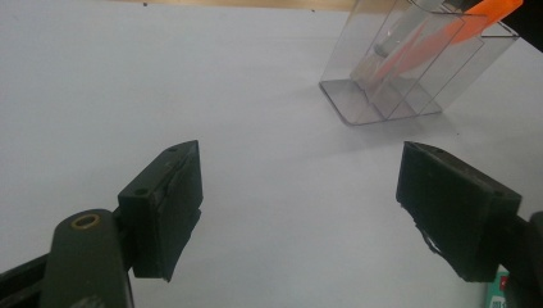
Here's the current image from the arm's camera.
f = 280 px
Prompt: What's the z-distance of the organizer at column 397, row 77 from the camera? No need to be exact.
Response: 20cm.

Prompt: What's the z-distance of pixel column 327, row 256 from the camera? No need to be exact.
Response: 16cm.

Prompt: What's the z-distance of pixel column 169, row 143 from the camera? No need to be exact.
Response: 19cm.

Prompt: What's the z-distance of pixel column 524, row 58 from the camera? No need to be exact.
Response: 44cm.

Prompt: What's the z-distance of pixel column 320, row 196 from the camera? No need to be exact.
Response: 19cm.

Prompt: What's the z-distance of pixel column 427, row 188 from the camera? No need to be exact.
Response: 8cm.

